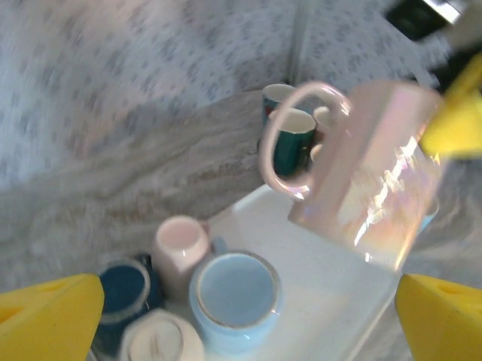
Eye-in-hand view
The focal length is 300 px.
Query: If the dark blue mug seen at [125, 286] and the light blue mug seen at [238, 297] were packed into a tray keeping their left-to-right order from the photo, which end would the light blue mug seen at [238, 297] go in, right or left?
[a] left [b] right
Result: [b] right
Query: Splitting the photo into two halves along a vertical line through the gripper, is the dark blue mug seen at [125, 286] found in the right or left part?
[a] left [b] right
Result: [a] left
